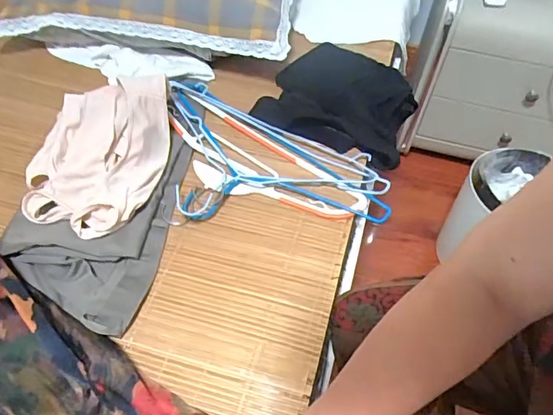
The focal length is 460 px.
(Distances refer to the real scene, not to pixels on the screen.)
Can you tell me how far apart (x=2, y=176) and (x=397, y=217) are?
855mm

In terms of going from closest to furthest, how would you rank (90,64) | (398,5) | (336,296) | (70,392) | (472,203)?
(70,392) < (336,296) < (90,64) < (472,203) < (398,5)

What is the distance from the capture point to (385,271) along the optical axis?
42.08 inches

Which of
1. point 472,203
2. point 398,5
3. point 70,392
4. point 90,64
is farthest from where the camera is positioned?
point 398,5

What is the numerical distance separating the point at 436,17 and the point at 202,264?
114.5 centimetres

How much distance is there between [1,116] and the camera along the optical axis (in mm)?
795

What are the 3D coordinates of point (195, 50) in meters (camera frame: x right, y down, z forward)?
(-0.145, -0.281, 0.830)

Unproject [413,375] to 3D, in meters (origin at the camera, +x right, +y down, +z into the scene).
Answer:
(0.102, 0.125, 0.345)

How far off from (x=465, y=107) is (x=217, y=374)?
888 millimetres

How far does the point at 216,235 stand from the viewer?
64.8 cm

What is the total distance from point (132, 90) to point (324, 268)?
1.284 feet

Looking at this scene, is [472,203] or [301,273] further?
[472,203]

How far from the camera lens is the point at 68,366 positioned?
518 mm

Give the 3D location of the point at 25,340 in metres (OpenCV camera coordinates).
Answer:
(-0.283, 0.150, 0.524)

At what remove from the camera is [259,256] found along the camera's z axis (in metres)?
0.624

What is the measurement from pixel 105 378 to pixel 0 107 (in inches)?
21.89

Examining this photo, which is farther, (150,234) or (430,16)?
(430,16)

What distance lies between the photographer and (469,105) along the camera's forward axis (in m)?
1.103

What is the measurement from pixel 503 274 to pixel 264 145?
49.7cm

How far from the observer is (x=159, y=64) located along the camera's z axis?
840 mm

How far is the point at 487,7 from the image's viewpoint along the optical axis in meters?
0.953

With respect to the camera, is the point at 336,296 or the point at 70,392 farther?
the point at 336,296

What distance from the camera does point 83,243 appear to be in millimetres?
605
